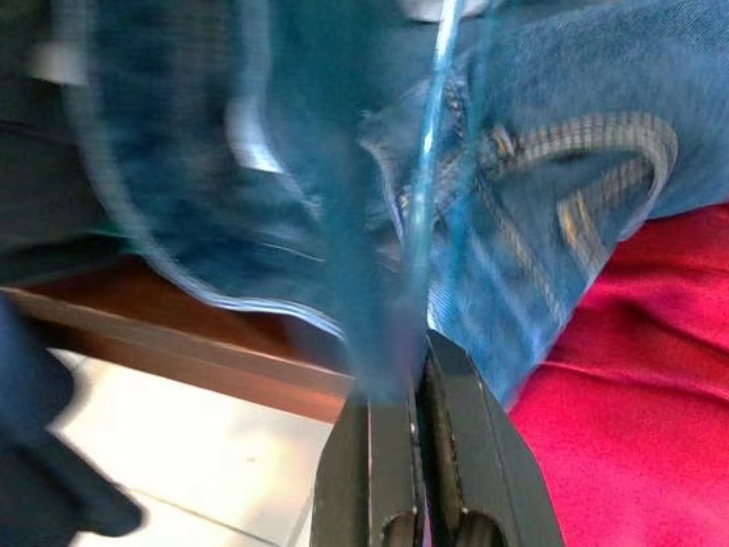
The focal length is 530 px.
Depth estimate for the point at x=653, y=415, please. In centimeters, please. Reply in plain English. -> The camera is separated from the point at x=653, y=415 by 17 cm.
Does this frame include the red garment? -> yes
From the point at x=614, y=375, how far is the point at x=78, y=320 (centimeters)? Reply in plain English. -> The Euclidean distance from the point at x=614, y=375 to the point at x=78, y=320 measures 22 cm.
